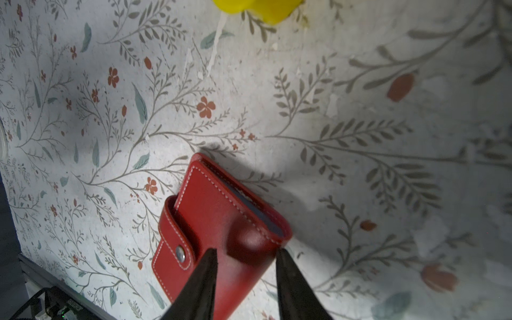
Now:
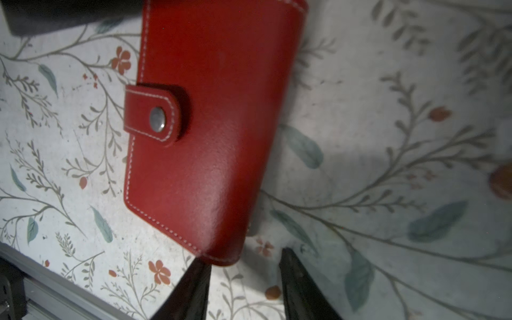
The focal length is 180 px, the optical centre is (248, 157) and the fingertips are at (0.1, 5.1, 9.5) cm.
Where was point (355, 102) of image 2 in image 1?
[305, 215]
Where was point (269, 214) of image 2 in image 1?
[266, 294]
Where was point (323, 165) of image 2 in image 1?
[295, 264]
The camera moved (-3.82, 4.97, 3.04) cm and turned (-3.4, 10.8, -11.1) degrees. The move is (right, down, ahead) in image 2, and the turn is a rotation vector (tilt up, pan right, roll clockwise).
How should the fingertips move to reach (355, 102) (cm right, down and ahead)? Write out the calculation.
In image 1: (305, 215)
Lens distortion: small
Without the rotation = (305, 215) rotated by (3.4, -10.8, 11.1) degrees = (258, 208)
Shift in y = 208 - 102 = 106 px
Pixels from centre = 208 - 157 = 51 px
Depth = (focal length * move down - pixels from centre * move ahead) / shift = (180 * 4.97 - 51 * 3.04) / 106 = (894.6 - 155.04) / 106 = 739.56 / 106 = 7.0 cm
Right of the camera = (x - centre x) * depth / focal length = (355 - 248) * 7.0 / 180 = 4.2 cm
Down from the camera = (y - centre y) * depth / focal length = (102 - 157) * 7.0 / 180 = -2.1 cm
From the fingertips = (right, down, depth) - fingertips = (4.2, -2.1, 7.0) - (0.1, 5.1, 9.5) = (4.1, -7.2, -2.5) cm
If I closed now, would that point be between the fingertips? no
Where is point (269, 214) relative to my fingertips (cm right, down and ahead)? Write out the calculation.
In image 1: (266, 294)
Lens distortion: small, but non-square pixels can throw off triangulation
Depth by eye: about 9.4 cm
Right of the camera: about 1.1 cm
Down from the camera: about 2.8 cm
From the fingertips = (right, down, depth) - fingertips = (1.1, 2.8, 9.4) - (0.1, 5.1, 9.5) = (1.0, -2.3, -0.1) cm
If I closed now, would that point be between the fingertips? no
